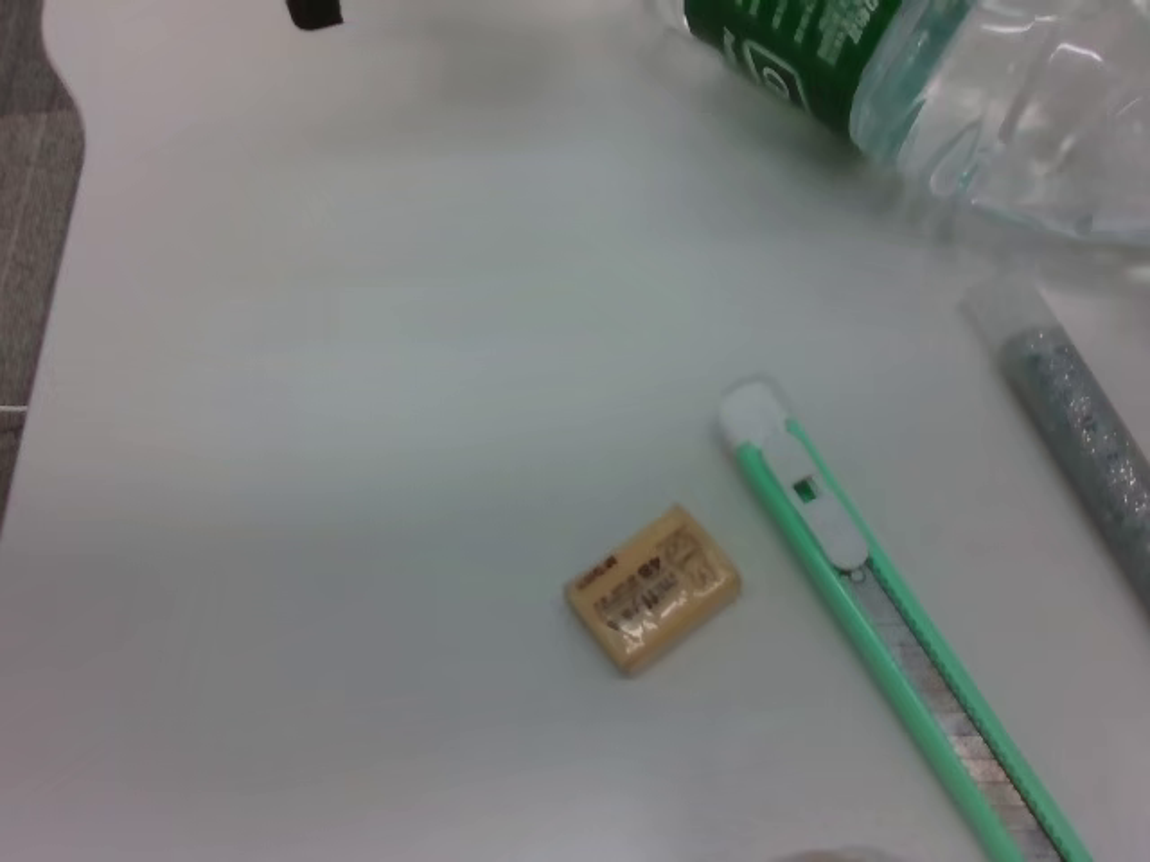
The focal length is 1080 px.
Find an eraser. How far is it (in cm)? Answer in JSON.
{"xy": [653, 591], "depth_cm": 22.6}
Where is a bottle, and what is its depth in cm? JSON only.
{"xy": [1008, 106], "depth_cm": 23.9}
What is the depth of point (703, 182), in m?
0.285
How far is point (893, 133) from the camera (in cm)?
25.2
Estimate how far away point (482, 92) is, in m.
0.305
